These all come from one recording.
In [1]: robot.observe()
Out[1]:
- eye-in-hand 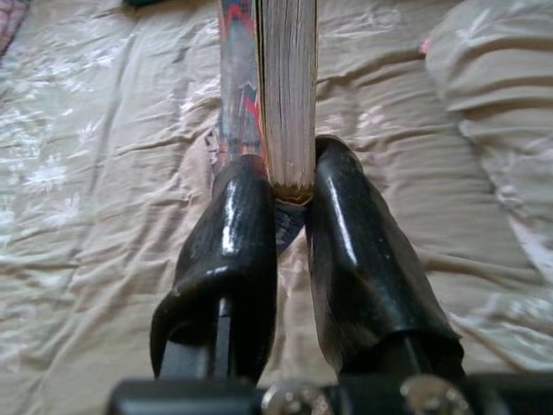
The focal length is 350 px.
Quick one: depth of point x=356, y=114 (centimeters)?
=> approx. 54.7 centimeters
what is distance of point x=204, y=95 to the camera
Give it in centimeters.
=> approx. 64.2 centimeters
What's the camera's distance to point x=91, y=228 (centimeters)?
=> approx. 51.1 centimeters
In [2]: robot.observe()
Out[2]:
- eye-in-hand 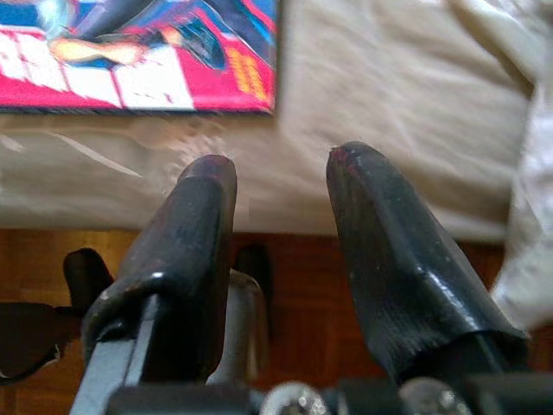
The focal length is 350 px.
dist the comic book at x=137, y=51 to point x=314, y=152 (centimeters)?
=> approx. 13.8 centimeters
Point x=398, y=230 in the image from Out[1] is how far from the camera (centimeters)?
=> approx. 7.1 centimeters
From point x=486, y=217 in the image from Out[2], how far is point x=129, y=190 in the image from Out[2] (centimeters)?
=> approx. 26.0 centimeters
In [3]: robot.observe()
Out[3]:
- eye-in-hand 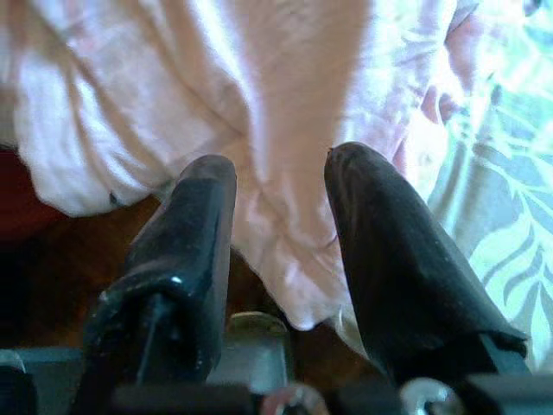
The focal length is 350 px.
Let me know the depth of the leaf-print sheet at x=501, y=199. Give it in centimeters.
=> approx. 24.7 centimeters
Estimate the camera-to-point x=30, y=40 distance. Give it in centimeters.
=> approx. 21.8 centimeters
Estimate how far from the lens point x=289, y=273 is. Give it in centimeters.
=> approx. 25.1 centimeters
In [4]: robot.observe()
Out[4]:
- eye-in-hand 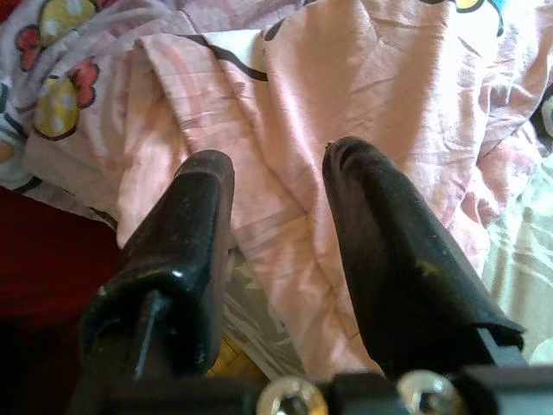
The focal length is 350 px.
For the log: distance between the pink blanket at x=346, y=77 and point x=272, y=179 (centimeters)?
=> approx. 9.4 centimeters
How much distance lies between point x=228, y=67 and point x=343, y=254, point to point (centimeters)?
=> approx. 24.1 centimeters
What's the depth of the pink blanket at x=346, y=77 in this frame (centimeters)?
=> approx. 25.8 centimeters
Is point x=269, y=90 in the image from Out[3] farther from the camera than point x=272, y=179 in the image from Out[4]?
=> nope
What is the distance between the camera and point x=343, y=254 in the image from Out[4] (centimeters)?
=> approx. 9.2 centimeters
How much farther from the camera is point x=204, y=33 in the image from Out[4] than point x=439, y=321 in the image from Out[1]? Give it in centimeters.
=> 23.1 centimeters
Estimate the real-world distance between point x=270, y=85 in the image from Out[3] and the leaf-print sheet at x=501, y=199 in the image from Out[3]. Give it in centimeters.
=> approx. 18.6 centimeters
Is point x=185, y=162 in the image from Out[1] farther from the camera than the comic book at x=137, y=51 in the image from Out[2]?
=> yep
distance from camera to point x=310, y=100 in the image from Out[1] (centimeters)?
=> approx. 7.5 centimeters
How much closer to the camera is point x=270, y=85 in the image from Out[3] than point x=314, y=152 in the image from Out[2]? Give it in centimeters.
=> 3.3 centimeters
